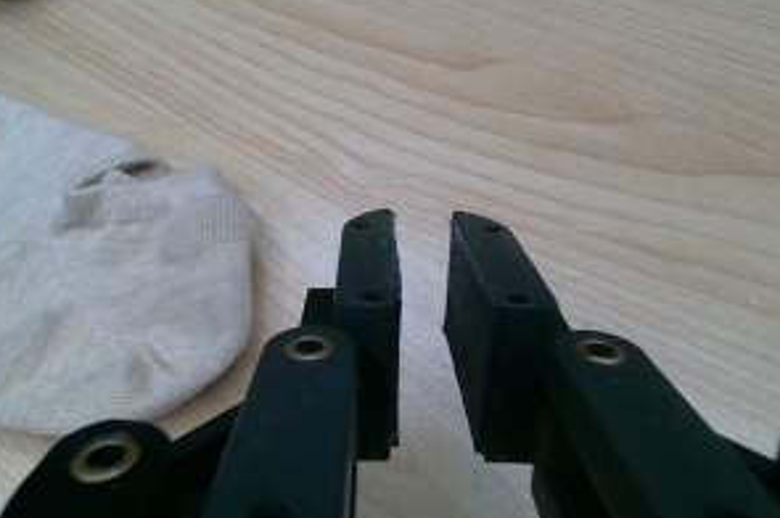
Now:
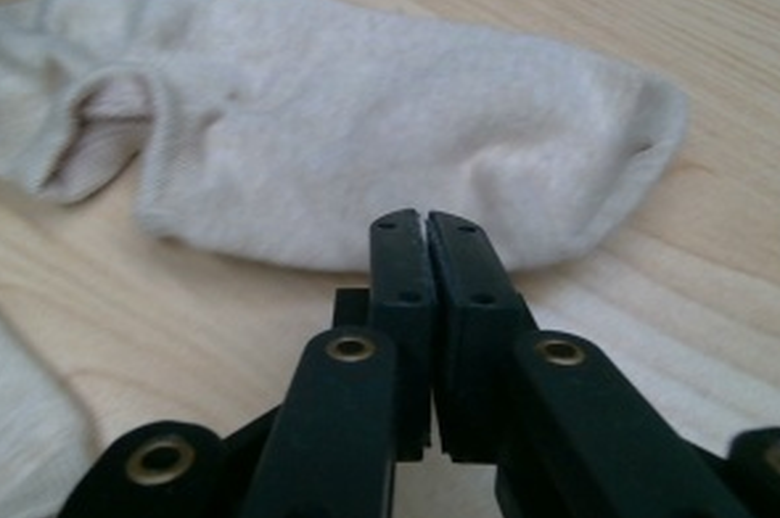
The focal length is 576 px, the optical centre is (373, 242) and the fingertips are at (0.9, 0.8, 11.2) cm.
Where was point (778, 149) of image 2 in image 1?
[557, 46]
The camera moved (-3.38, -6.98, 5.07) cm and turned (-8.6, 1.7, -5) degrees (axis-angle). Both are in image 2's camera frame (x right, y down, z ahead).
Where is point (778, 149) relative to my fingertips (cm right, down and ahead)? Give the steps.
In image 1: (557, 46)
Lens distortion: small
Corrected for the turn = (557, 46) rotated by (8.6, -1.7, 5) degrees = (570, -36)
Shift in x = 570 - 778 = -208 px
Pixels from centre = 570 - 373 = 197 px
Depth = (focal length · move right - pixels from centre · move ahead) / shift = (576 · (-3.38) - 197 · 5.07) / (-208) = (-1946.88 - 998.79) / (-208) = -2945.67 / (-208) = 14.2 cm
Right of the camera = (x - centre x) · depth / focal length = (778 - 373) · 14.2 / 576 = 10.0 cm
Down from the camera = (y - centre y) · depth / focal length = (149 - 242) · 14.2 / 576 = -2.3 cm
From the fingertips = (right, down, depth) - fingertips = (10.0, -2.3, 14.2) - (0.9, 0.8, 11.2) = (9.1, -3.1, 3.0) cm
Between the fingers? no
